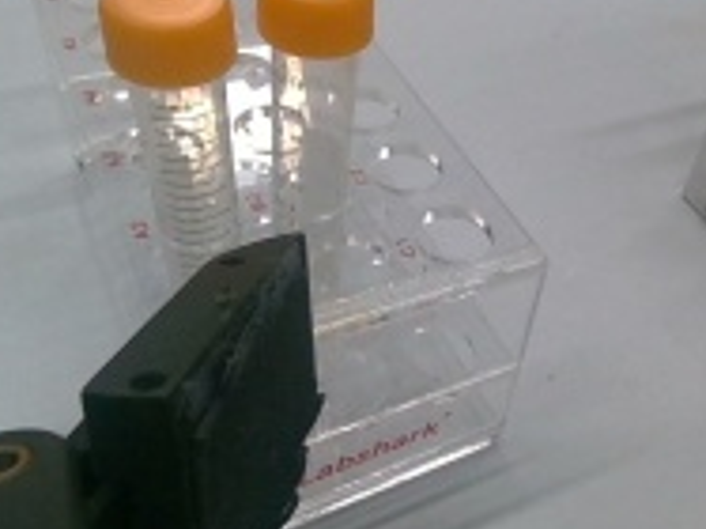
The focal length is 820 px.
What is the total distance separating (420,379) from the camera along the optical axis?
18.7 cm

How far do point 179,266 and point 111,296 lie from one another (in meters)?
0.09

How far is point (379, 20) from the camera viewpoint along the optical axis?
37.1 cm

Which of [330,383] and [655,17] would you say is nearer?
[330,383]

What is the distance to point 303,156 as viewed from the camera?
0.18 m

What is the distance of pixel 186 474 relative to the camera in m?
0.07

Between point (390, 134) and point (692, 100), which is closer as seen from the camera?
point (390, 134)

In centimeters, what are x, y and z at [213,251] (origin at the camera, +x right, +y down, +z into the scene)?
(-2.7, -0.3, 17.3)

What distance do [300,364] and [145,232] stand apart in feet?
0.29

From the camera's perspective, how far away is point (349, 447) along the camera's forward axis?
0.19 meters

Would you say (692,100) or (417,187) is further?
(692,100)

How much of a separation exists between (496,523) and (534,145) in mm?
160

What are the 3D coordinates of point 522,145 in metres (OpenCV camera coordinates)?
(0.066, -0.046, 0.312)

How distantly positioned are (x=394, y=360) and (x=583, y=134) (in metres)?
0.18

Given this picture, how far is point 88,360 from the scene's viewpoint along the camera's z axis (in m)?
0.24

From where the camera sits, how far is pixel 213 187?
0.534 feet

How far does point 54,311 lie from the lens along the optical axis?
25.2cm

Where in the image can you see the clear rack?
(439, 292)
